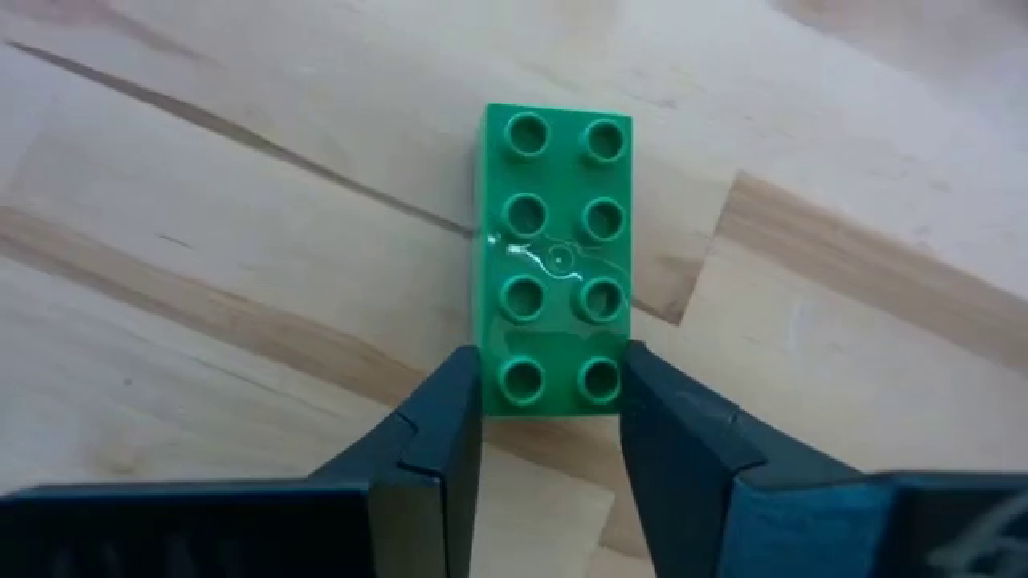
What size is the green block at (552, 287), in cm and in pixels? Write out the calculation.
Actual size ≈ 6.1 cm
Endpoints: (552, 109), (552, 415)
Size in pixels = 415 - 109 = 306 px
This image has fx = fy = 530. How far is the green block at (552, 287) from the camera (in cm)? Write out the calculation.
Depth = focal length × actual size / size in pixels = 530 × 6.1 / 306 = 10.6 cm
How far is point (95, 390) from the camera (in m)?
0.115
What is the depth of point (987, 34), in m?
0.138
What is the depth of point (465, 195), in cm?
12.4
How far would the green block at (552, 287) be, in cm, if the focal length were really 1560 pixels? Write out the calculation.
Depth = focal length × actual size / size in pixels = 1560 × 6.1 / 306 = 31.1 cm
